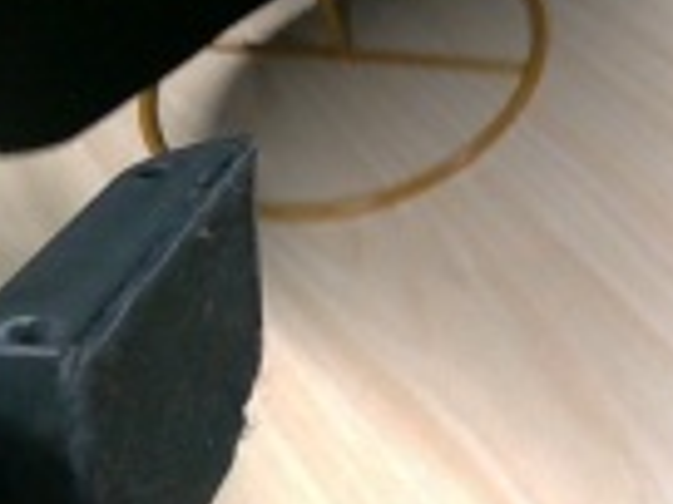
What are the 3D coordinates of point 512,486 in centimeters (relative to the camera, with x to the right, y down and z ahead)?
(4.9, 6.4, 29.9)

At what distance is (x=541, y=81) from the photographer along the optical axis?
0.377 metres

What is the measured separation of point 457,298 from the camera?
338 millimetres

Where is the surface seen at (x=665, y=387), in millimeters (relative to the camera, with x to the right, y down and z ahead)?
(93, 39, 299)

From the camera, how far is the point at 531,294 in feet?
1.083

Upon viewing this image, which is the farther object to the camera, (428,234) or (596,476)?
(428,234)

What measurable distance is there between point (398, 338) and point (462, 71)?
0.112 meters

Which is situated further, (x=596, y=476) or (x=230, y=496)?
(x=230, y=496)

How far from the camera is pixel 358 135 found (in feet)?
1.279

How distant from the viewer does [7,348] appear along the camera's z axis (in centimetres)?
6.9

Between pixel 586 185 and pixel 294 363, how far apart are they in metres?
0.109

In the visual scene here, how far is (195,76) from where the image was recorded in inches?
17.12

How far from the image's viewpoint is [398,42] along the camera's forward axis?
1.352ft

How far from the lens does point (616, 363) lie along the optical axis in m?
0.309

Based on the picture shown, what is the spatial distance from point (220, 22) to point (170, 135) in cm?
5.3

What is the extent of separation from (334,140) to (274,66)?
5.1 centimetres

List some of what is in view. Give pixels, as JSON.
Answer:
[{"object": "thin gold wire stand", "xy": [343, 46]}]
